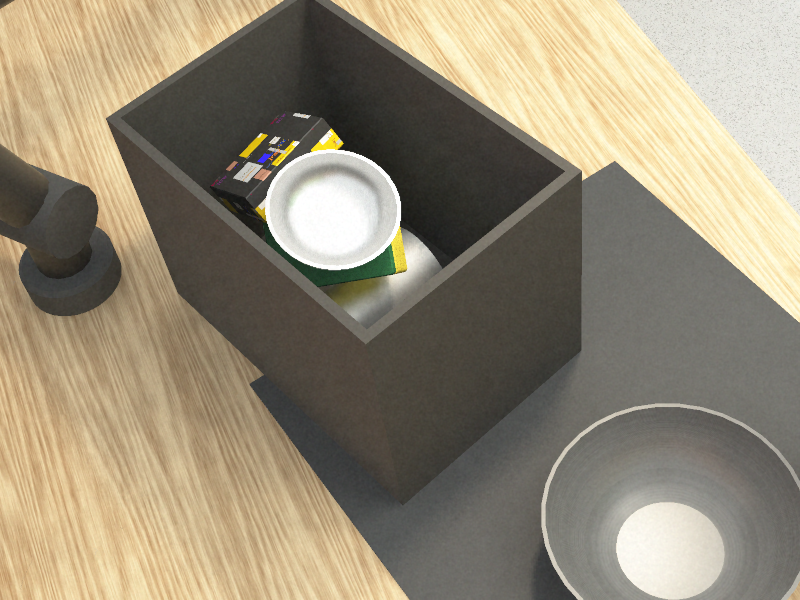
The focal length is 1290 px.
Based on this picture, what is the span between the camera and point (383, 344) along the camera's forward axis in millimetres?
836

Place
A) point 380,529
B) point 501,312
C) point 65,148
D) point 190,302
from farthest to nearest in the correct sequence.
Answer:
1. point 65,148
2. point 190,302
3. point 380,529
4. point 501,312

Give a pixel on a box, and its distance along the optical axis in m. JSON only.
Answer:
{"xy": [270, 159], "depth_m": 1.004}

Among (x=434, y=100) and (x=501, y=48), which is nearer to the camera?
(x=434, y=100)

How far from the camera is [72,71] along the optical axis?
1341 mm

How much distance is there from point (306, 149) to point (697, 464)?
15.07 inches

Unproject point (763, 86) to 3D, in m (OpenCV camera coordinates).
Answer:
(0.690, -0.405, 2.446)

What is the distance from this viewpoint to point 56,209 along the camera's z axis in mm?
1054

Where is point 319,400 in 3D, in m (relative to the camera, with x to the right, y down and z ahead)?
(-0.062, 0.078, 0.995)

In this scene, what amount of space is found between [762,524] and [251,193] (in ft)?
1.48

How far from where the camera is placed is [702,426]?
95.8 centimetres

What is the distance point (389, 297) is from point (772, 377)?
12.30 inches

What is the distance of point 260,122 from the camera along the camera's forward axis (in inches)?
42.56

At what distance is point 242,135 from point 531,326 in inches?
11.71

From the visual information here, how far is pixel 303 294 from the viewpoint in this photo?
858 millimetres

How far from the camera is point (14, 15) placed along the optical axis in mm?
1407

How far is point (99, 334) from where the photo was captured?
1131mm

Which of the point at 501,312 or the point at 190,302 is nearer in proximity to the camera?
the point at 501,312
